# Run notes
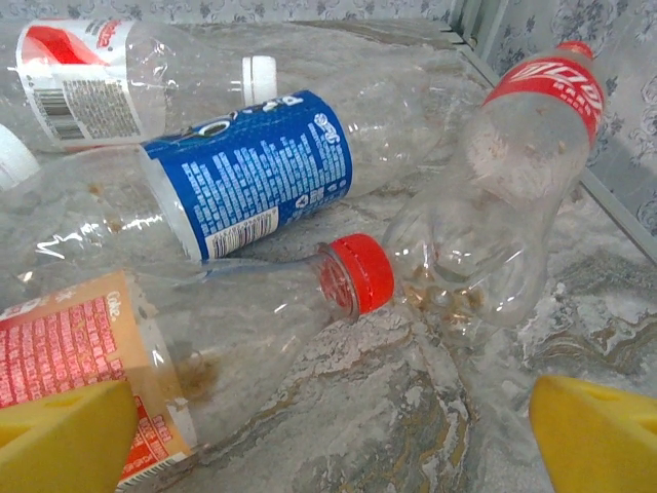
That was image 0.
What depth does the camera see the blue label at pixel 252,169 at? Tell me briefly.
Roughly 6.4 inches.
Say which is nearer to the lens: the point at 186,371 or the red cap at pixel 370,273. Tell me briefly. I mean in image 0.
The point at 186,371 is closer.
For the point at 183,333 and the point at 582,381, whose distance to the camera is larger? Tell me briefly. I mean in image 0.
It would be the point at 183,333.
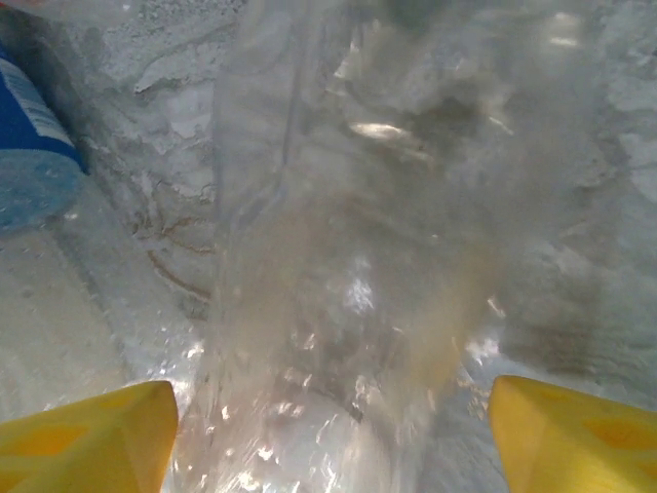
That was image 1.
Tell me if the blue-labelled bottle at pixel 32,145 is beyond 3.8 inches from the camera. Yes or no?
Yes.
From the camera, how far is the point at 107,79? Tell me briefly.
It's 5.6 inches away.
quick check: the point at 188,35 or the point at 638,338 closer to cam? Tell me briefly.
It looks like the point at 638,338 is nearer.
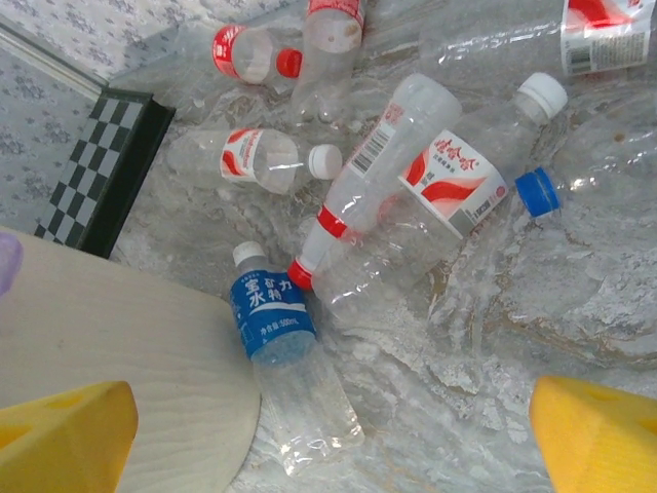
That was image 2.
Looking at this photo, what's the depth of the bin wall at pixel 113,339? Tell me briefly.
That's 10.6 inches.
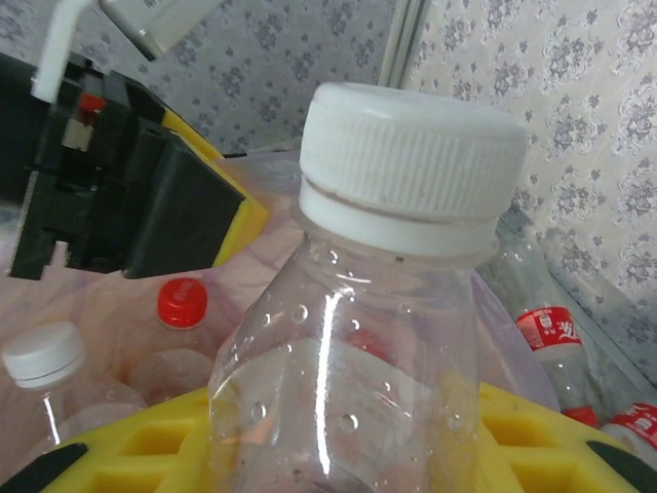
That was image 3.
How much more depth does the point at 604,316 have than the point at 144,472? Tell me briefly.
The point at 604,316 is 19.0 inches farther back.
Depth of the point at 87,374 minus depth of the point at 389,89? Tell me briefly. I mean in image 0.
I'd say -4.8 inches.
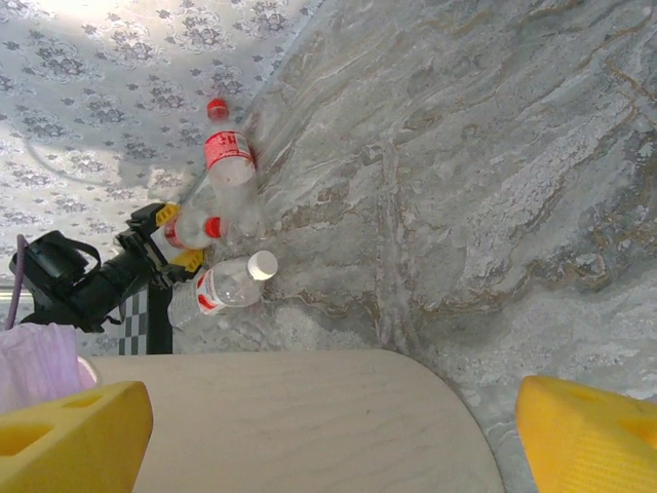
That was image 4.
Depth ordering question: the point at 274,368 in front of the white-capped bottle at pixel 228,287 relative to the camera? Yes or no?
Yes.
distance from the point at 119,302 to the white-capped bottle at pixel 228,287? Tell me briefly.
Just about 7.0 inches.
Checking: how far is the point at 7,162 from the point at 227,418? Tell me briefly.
The distance is about 24.6 inches.
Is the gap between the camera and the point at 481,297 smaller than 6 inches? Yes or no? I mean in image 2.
No.
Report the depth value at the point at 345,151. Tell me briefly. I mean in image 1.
Approximately 4.3 inches.
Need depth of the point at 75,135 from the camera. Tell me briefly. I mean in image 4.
It's about 22.9 inches away.
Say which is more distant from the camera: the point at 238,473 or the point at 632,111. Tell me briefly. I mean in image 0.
The more distant is the point at 632,111.
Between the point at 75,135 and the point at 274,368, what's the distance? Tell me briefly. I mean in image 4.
I get 20.9 inches.
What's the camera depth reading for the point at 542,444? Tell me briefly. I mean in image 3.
Estimated at 2.5 inches.
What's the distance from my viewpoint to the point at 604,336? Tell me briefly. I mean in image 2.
Maybe 10.0 inches.
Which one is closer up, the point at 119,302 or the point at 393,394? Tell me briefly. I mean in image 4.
The point at 393,394 is closest.
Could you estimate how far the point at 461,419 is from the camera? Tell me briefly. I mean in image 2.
11.2 inches.
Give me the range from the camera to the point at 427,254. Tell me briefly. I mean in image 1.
4.2 inches.
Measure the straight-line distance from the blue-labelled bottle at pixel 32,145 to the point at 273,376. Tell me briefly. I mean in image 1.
My estimate is 4.4 inches.
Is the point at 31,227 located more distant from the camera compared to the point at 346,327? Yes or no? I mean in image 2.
Yes.
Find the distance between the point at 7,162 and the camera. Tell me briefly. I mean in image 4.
Around 23.2 inches.
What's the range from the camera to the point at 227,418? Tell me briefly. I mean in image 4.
7.4 inches from the camera.
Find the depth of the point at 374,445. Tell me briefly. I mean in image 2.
Looks like 12.3 inches.
